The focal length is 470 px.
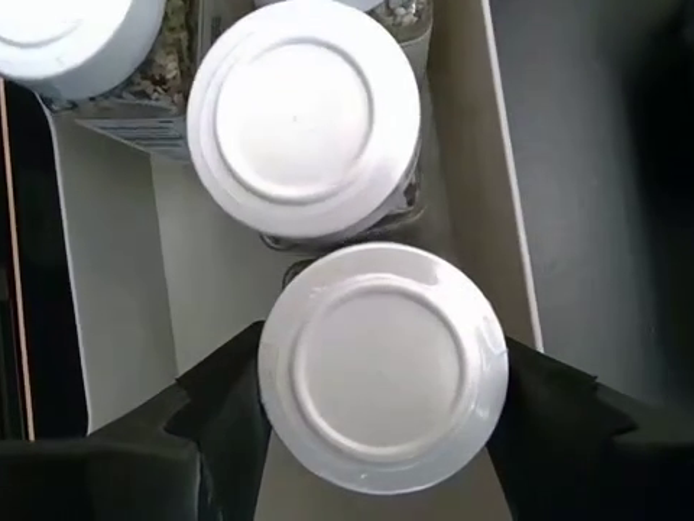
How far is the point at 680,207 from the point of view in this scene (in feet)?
0.608

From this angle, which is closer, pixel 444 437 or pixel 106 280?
pixel 444 437

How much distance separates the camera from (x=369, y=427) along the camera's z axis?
8.2 cm

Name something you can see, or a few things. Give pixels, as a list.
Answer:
- white-capped round glass jar (382, 379)

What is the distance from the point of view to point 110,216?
0.561 ft

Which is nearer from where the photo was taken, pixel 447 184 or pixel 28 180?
pixel 447 184

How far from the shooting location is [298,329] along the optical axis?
3.27 inches

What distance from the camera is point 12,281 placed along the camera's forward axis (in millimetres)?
211

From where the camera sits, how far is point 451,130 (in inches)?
6.63

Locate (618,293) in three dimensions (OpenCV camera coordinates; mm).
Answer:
(106, 13, 188)

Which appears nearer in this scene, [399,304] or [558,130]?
[399,304]

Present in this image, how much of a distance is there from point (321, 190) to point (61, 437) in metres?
0.206

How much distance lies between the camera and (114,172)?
0.583 feet

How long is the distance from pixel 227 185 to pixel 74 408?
18.6cm

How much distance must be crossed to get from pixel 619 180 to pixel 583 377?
0.137 meters

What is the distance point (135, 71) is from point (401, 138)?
64mm

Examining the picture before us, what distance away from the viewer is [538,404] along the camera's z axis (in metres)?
0.076

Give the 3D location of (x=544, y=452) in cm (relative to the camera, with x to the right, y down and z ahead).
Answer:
(3.1, 3.0, 7.5)
